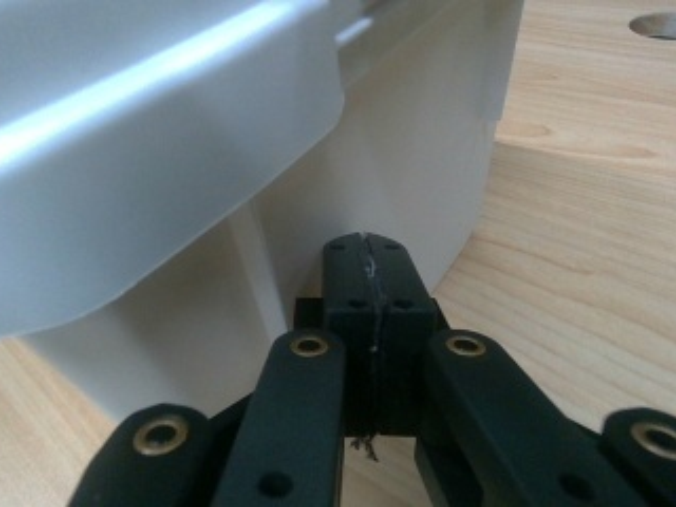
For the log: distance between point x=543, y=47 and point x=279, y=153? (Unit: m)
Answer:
0.335
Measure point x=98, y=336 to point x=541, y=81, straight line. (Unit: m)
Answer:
0.312
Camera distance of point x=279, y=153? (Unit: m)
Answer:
0.069
